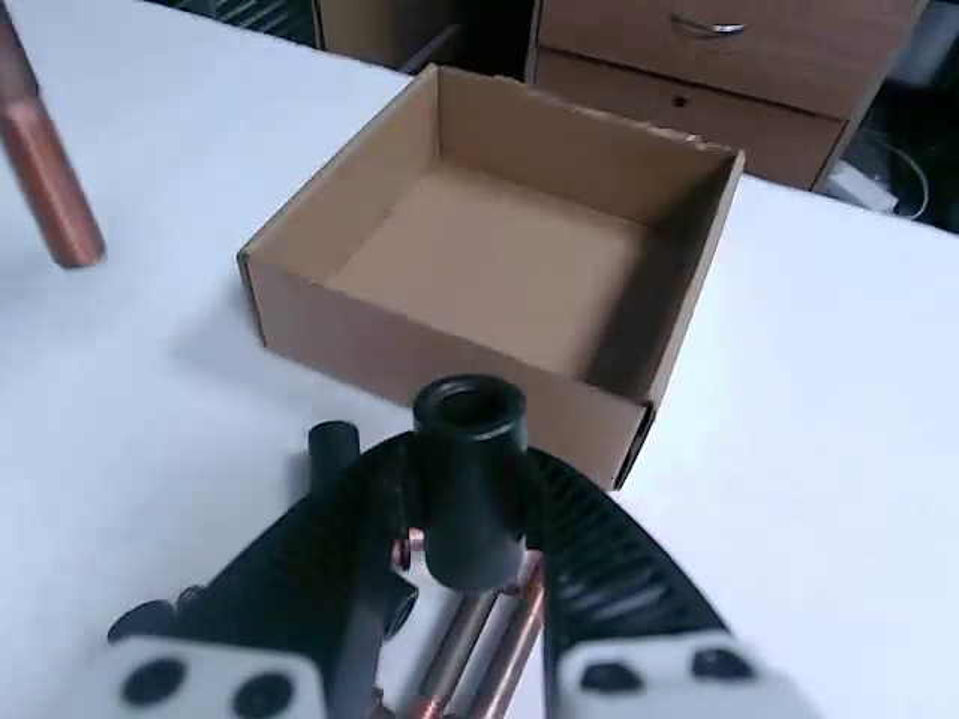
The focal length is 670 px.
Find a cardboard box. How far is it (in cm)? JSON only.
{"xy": [421, 352], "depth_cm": 24.3}
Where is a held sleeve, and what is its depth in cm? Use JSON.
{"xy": [468, 525], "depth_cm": 12.7}
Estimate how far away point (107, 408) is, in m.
0.24
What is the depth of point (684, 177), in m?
0.33
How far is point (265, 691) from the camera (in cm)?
7.4
